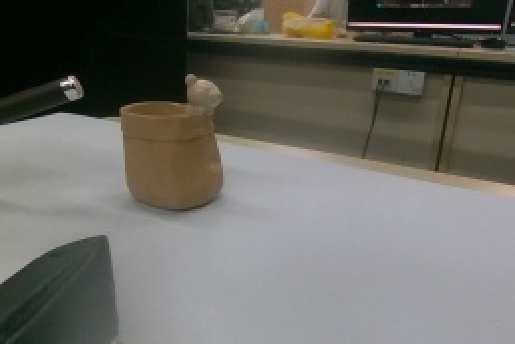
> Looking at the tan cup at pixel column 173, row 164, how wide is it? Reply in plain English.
75 mm wide.
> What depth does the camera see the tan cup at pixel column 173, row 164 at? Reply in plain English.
Approximately 346 mm.
